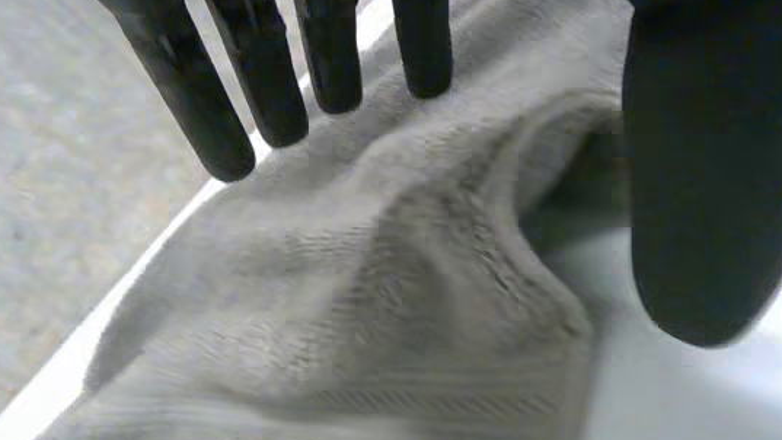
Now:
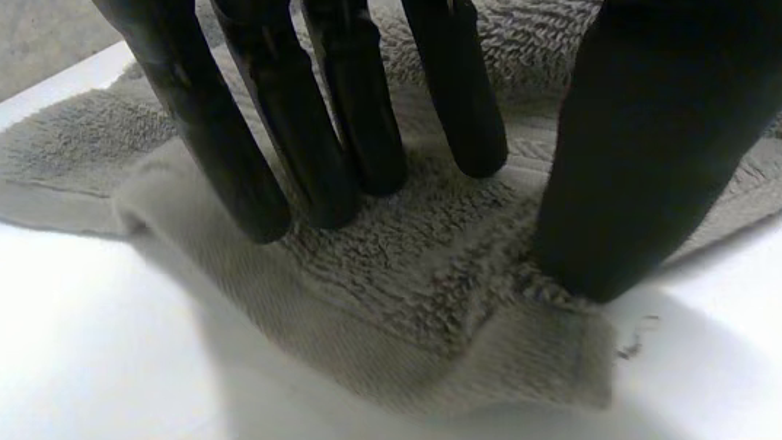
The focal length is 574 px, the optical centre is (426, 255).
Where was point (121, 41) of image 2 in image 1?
[111, 291]
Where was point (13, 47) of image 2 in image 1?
[24, 334]
